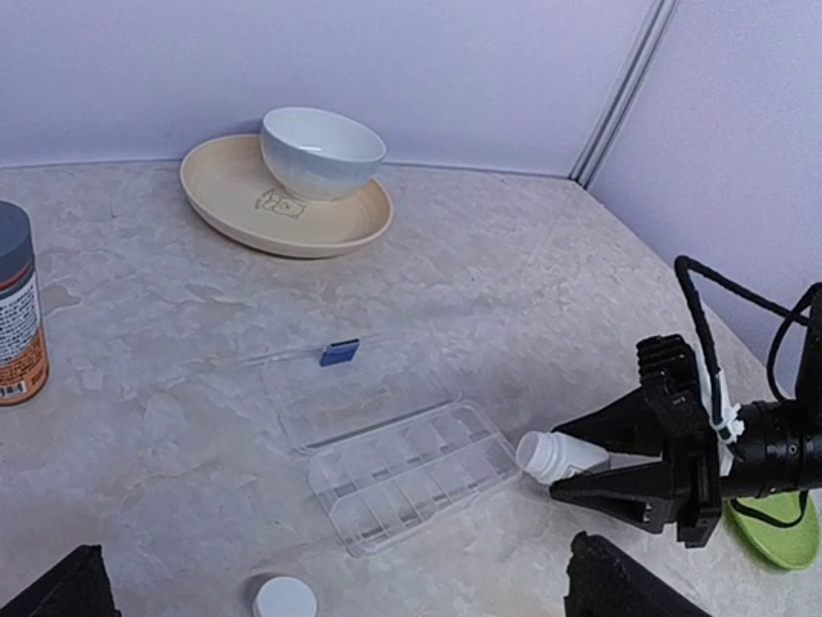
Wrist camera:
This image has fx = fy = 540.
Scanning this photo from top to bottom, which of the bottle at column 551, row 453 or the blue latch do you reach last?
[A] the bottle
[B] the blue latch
[A] the bottle
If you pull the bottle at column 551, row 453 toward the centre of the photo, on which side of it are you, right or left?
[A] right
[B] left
[B] left
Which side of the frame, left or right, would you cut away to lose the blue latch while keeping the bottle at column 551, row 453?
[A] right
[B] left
[B] left
